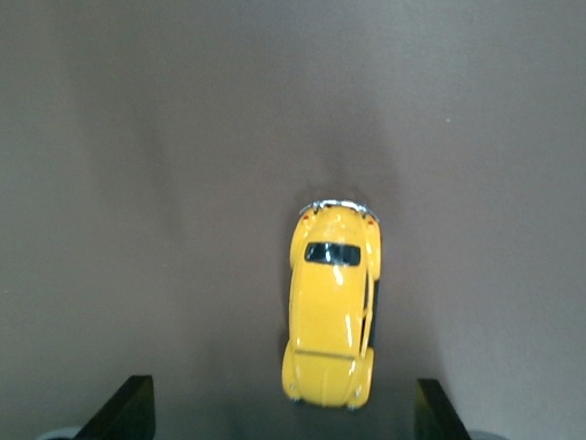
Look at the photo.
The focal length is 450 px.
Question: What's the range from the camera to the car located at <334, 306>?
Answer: around 0.206 meters

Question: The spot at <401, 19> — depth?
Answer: around 0.218 meters

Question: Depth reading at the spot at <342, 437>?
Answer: around 0.248 meters

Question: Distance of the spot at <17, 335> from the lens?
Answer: around 0.277 meters

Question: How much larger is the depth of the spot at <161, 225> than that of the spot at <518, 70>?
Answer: around 0.042 meters

